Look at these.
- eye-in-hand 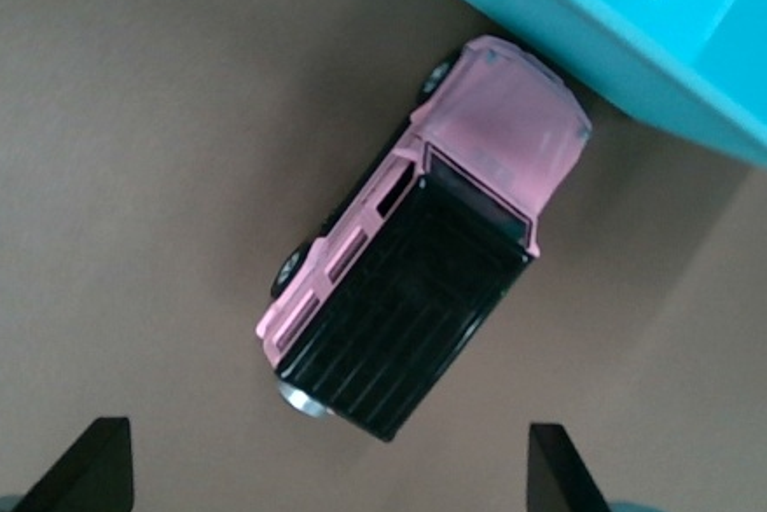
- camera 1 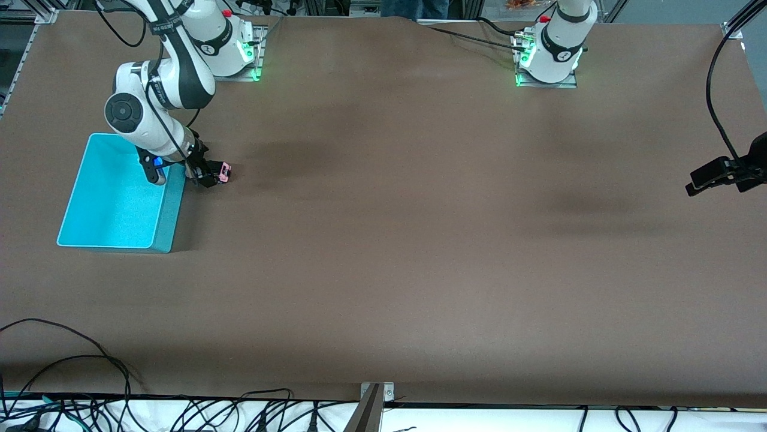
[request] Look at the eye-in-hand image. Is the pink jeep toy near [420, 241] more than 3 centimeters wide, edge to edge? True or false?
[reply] True.
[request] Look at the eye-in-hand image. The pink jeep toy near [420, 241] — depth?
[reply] 19.1 centimeters.
